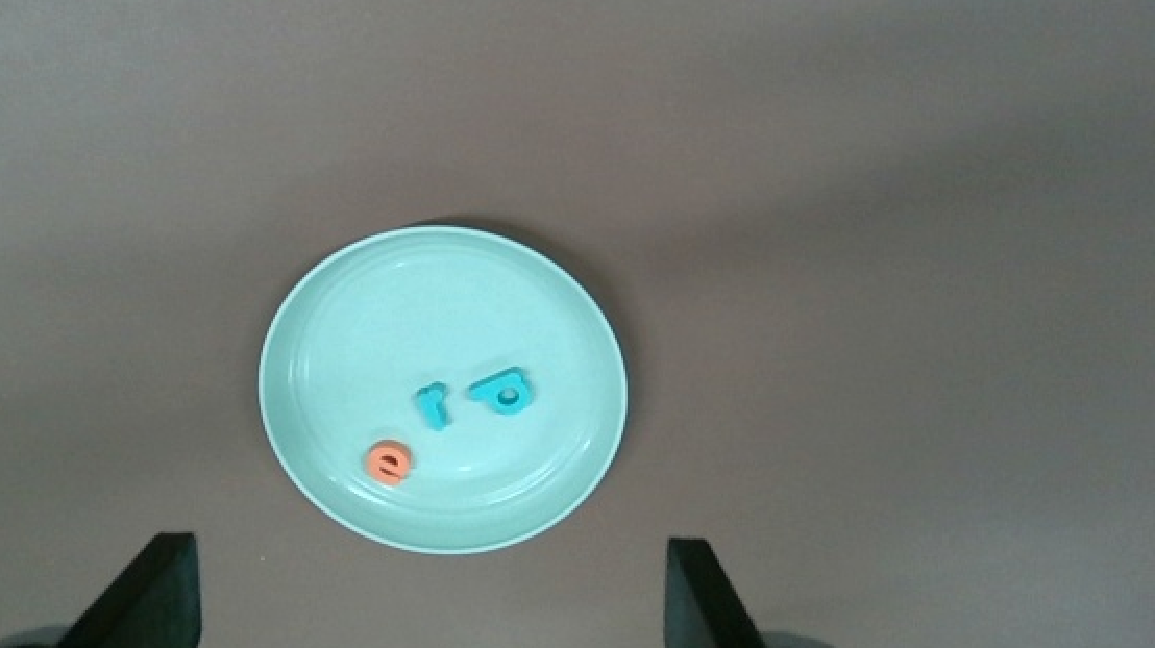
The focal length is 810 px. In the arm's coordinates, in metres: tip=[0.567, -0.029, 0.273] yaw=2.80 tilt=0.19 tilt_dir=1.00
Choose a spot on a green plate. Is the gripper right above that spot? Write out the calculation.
Green plate: pixel (322, 365)
Where the gripper would land: (487, 232)
Error right in the picture ≈ -0.094 m
Error up in the picture ≈ -0.081 m
Picture right, in the arm's axes = (cos(yaw), sin(yaw)) = (cos(2.80), sin(2.80)) = (-0.942, 0.335)
Picture up, in the arm's axes = (-sin(yaw), cos(yaw)) = (-0.335, -0.942)
Move = error right × picture right + error up × picture up = -0.094 × (-0.942, 0.335) + (-0.081) × (-0.335, -0.942) = (0.116, 0.045) m
New position = tip + move = (0.567, -0.029) + (0.116, 0.045) = (0.683, 0.016) m
Length of the move = √(0.116² + 0.045²) = 0.124 m
Lined up (within 0.02 m)? 0.124 ≥ 0.02, so no
